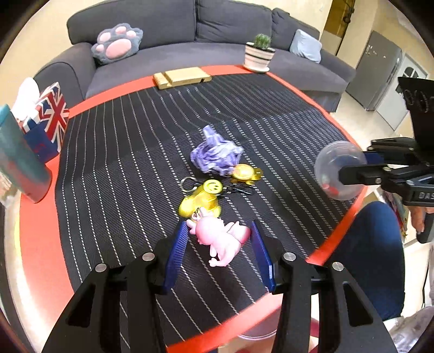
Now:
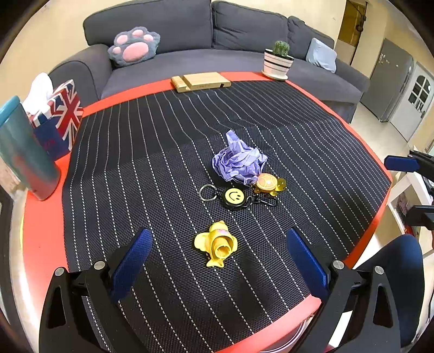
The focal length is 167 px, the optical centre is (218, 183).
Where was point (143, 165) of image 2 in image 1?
[128, 162]
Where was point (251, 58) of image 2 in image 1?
[234, 51]
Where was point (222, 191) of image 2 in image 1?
[201, 182]
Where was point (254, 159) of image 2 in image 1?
[229, 151]
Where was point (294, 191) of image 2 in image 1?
[271, 179]
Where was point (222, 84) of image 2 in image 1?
[202, 79]
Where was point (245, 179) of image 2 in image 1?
[222, 170]
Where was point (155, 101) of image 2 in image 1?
[138, 98]
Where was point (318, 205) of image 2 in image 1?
[295, 193]
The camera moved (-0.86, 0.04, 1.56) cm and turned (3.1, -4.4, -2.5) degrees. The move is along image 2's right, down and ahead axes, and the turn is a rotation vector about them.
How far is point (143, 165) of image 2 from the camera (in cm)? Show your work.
Match in image 1: (128, 162)
Lens distortion: too large to triangulate
Depth by eye ~ 18.8 cm
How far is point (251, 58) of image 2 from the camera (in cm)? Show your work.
Match in image 1: (234, 51)
Lens distortion: too large to triangulate
Depth by eye ~ 71.7 cm
